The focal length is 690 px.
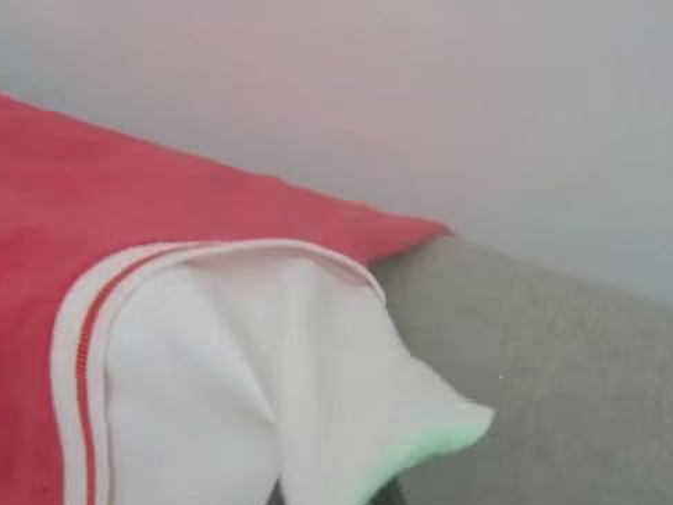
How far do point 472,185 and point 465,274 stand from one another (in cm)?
16.3

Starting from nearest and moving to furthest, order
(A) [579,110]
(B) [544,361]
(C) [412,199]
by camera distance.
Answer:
1. (B) [544,361]
2. (A) [579,110]
3. (C) [412,199]

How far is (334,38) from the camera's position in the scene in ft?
1.42

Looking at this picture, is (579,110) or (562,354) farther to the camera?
(579,110)

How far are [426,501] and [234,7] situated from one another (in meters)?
0.33

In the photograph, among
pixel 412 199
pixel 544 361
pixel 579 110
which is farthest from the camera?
pixel 412 199

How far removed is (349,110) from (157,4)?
0.14 m

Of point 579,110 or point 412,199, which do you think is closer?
point 579,110

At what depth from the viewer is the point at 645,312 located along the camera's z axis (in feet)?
1.02

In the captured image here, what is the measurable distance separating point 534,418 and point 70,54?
0.43m

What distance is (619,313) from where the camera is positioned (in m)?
0.31

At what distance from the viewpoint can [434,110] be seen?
0.44 metres

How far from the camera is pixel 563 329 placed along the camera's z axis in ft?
0.98

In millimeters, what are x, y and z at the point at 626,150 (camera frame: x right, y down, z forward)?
(168, -58, 415)

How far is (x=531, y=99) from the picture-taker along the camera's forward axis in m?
0.41

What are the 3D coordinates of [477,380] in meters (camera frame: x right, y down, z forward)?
(0.057, 0.051, 0.273)

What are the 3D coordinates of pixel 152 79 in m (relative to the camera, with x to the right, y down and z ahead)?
(-0.131, -0.121, 0.508)

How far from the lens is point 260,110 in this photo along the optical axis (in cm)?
49.2

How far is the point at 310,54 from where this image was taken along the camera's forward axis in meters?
0.45

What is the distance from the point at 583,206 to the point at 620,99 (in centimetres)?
7.9

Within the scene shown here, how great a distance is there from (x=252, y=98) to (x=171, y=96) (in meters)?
0.07

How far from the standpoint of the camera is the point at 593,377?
0.28 meters
